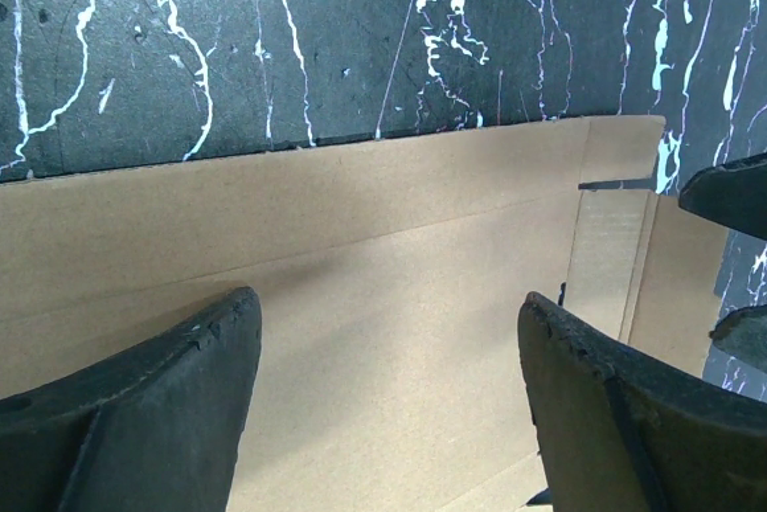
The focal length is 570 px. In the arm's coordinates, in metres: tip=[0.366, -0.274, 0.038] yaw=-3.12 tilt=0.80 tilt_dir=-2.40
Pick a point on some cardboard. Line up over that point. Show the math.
Cardboard: pixel (390, 240)
Where the gripper would land: (339, 271)
Error right in the picture ≈ 0.018 m
Error up in the picture ≈ 0.005 m
Picture right, in the arm's axes = (cos(yaw), sin(yaw)) = (cos(-3.12), sin(-3.12)) = (-1.000, -0.022)
Picture up, in the arm's axes = (-sin(yaw), cos(yaw)) = (0.022, -1.000)
Move = error right * picture right + error up * picture up = 0.018 * (-1.000, -0.022) + 0.005 * (0.022, -1.000) = (-0.018, -0.005) m
New position = tip + move = (0.366, -0.274) + (-0.018, -0.005) = (0.348, -0.279) m
Length of the move = sqrt((-0.018)^2 + (-0.005)^2) = 0.019 m
Lined up to begin with (within 0.02 m)? 0.019 < 0.02, so yes
